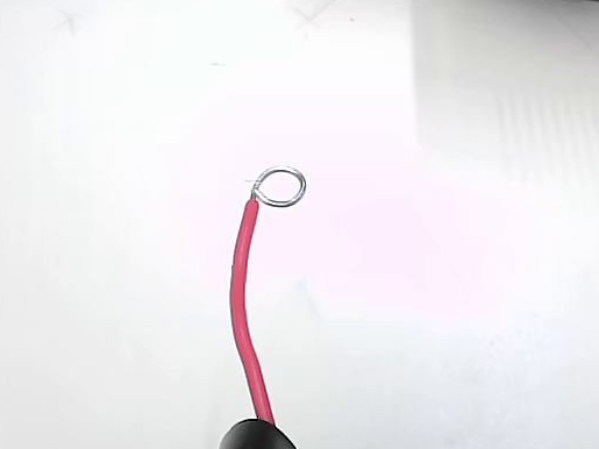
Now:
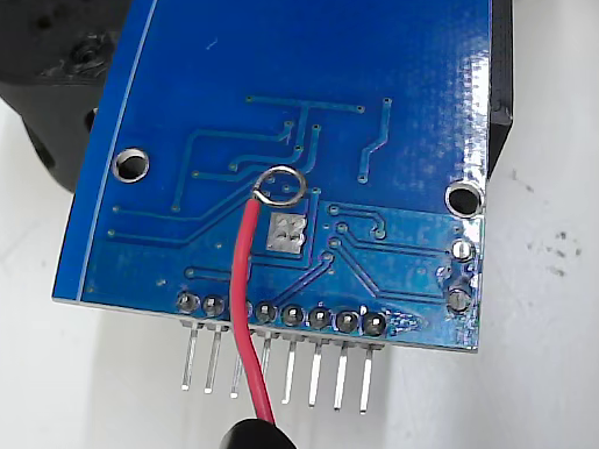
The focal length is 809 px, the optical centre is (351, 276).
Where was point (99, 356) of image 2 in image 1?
[417, 72]
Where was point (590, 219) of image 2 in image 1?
out of view
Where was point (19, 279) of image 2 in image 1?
[330, 30]
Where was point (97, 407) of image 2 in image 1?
[422, 104]
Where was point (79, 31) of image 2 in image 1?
out of view
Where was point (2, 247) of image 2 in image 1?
[309, 12]
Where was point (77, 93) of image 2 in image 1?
out of view
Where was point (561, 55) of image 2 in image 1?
out of view
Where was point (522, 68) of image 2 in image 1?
out of view
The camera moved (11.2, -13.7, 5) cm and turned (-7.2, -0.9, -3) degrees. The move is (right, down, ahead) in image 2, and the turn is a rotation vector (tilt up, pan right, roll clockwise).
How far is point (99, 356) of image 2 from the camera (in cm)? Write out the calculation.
In image 1: (417, 72)
Lens distortion: too large to triangulate
Depth by eye: about 23.5 cm
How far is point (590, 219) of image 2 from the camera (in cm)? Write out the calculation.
In image 1: out of view, so can't triangulate
Depth by eye: about 24.7 cm
